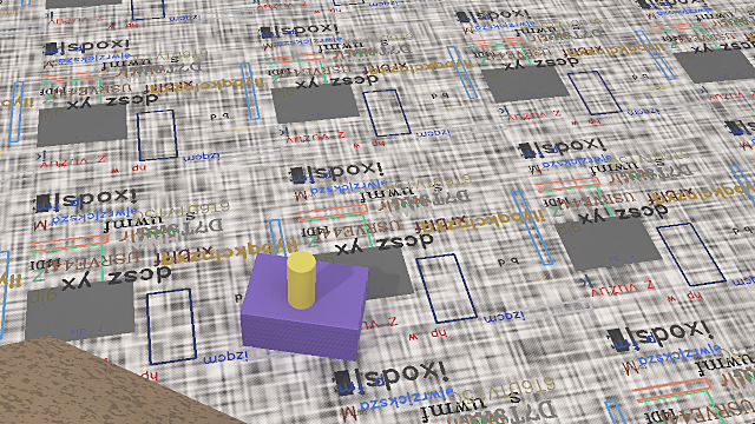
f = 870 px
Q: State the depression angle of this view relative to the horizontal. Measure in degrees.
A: 47°
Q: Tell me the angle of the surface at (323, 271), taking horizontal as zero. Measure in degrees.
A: 0°
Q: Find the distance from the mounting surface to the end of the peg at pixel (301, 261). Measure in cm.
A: 3 cm
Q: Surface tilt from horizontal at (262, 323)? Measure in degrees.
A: 90°
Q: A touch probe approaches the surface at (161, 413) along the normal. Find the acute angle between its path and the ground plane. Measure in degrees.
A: 45°
